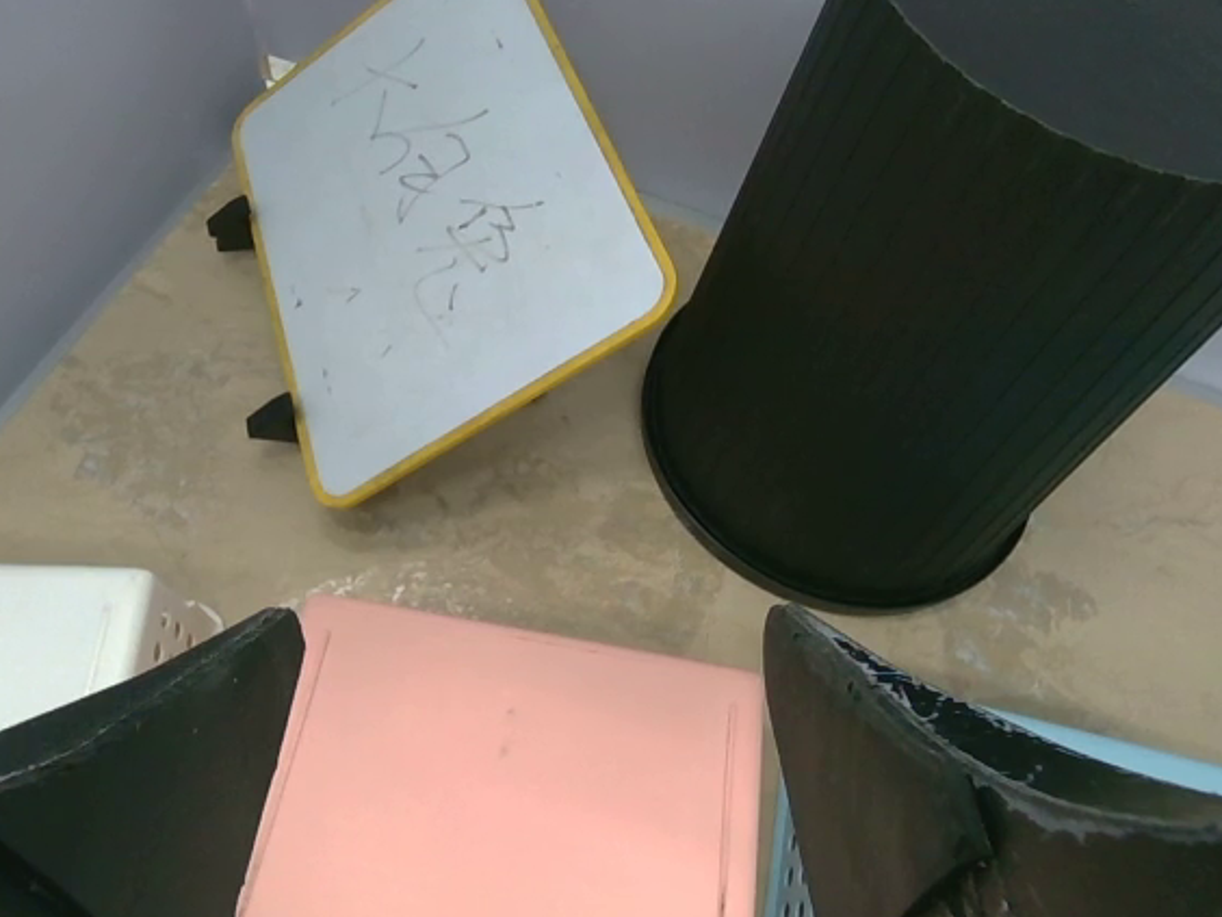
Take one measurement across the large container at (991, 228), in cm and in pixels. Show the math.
Actual size ≈ 17.6 cm
Edge pixels: (759, 149), (1183, 357)
Apparent size = √((1183 − 759)² + (357 − 149)²) = 472 px
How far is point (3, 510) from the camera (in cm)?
42.9
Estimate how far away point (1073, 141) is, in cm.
23.3
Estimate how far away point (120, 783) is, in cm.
8.8
